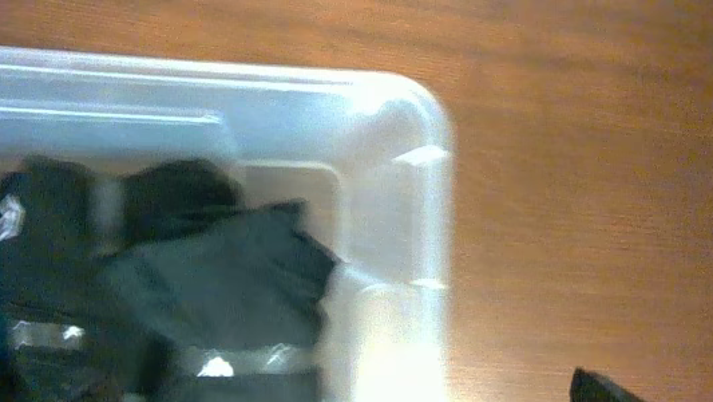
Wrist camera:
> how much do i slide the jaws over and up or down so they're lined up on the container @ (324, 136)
Left by 3 mm, up by 23 mm.
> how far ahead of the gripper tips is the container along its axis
174 mm.
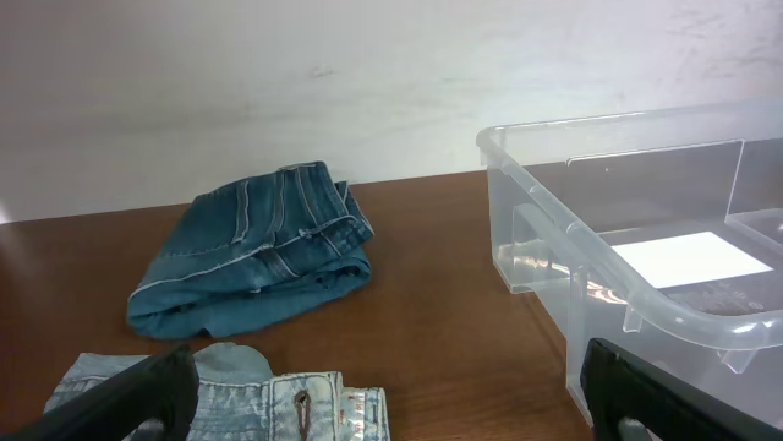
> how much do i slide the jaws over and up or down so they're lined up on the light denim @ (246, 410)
Left by 90 mm, down by 140 mm.
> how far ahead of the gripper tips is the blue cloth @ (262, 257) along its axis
247 mm.
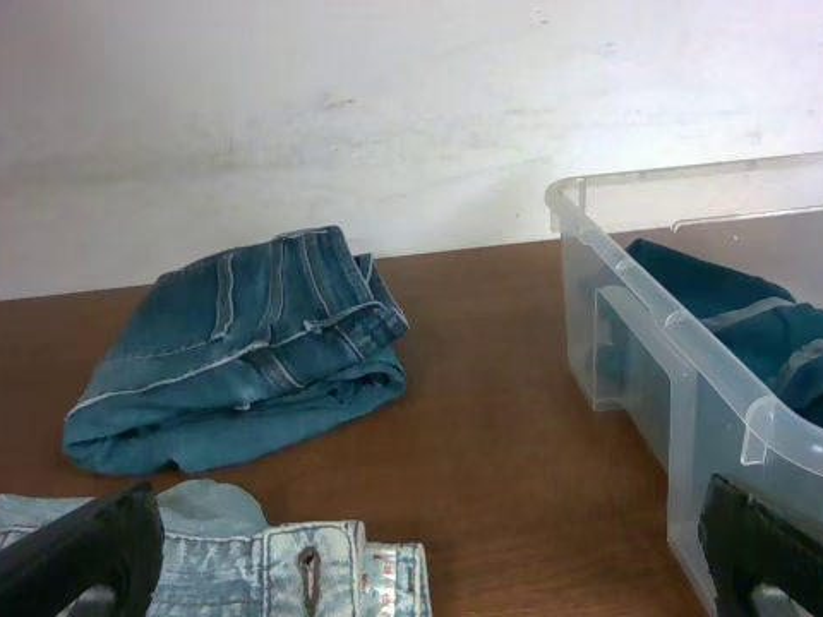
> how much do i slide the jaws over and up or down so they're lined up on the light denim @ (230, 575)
Left by 90 mm, down by 140 mm.
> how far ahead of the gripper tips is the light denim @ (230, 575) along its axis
96 mm.
